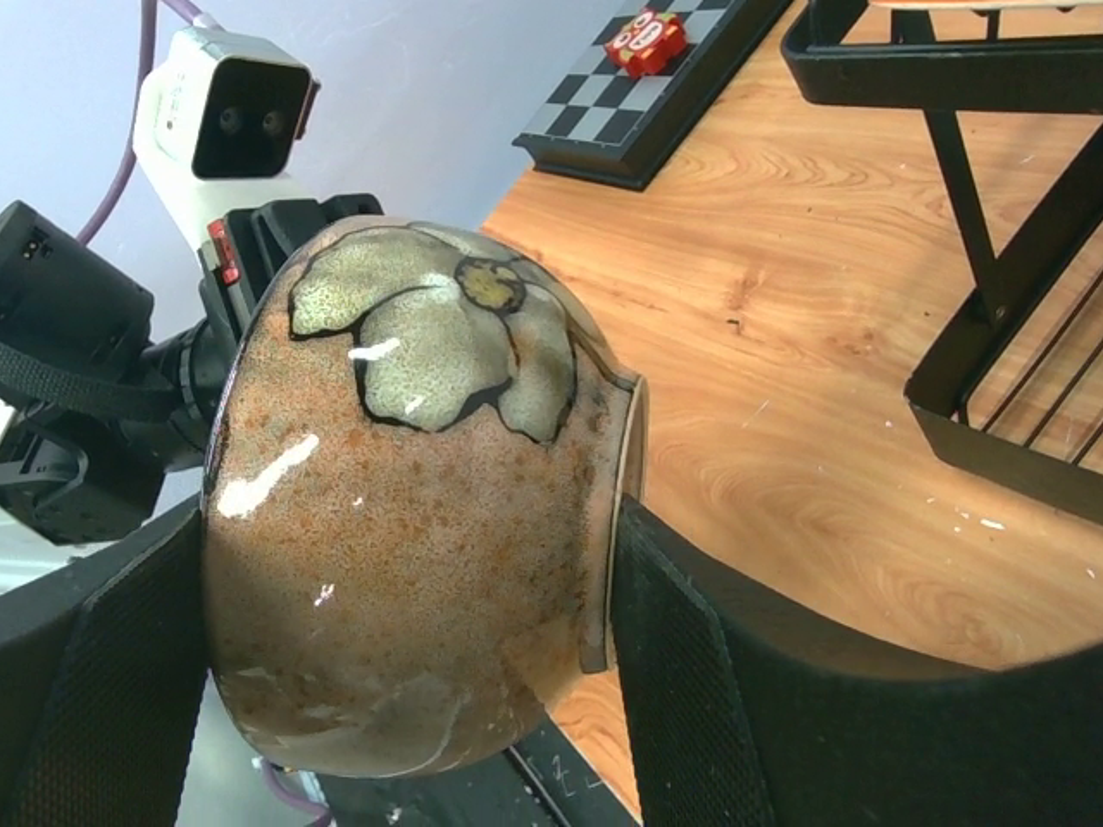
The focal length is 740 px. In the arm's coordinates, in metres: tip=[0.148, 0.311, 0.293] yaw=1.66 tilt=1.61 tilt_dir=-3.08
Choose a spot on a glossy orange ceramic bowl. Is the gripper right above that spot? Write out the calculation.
Glossy orange ceramic bowl: at (426, 457)
Spot straight below the gripper: (850, 813)
Gap right in the image: about 0.024 m (measured parallel to the ground, though from here the point appears left of the landing spot)
Gap up in the image: about -0.016 m (measured parallel to the ground, though from here the point appears above the landing spot)
Image right, in the arm's axes = (cos(yaw), sin(yaw)) = (cos(1.66), sin(1.66)) = (-0.089, 0.996)
Image up, in the arm's axes = (-sin(yaw), cos(yaw)) = (-0.996, -0.089)
Move = gap right * image right + gap up * image up = 0.024 * (-0.089, 0.996) + (-0.016) * (-0.996, -0.089) = (0.014, 0.025) m
Target = tip + move = (0.148, 0.311) + (0.014, 0.025) = (0.162, 0.336) m
Distance to move = sqrt(0.014^2 + 0.025^2) = 0.029 m
Lined up (within 0.02 m)? 0.029 >= 0.02, so no
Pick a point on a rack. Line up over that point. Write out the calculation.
Rack: at (1046, 386)
Spot straight below the gripper: (850, 813)
Gap right in the image: about 0.146 m
Gap up in the image: about 0.155 m
Image right, in the arm's axes = (cos(yaw), sin(yaw)) = (cos(1.66), sin(1.66)) = (-0.089, 0.996)
Image up, in the arm's axes = (-sin(yaw), cos(yaw)) = (-0.996, -0.089)
Move = gap right * image right + gap up * image up = 0.146 * (-0.089, 0.996) + 0.155 * (-0.996, -0.089) = (-0.167, 0.132) m
Target = tip + move = (0.148, 0.311) + (-0.167, 0.132) = (-0.019, 0.443) m
Distance to move = sqrt((-0.167)^2 + 0.132^2) = 0.213 m
Lined up already (within 0.02 m)? 0.213 >= 0.02, so no
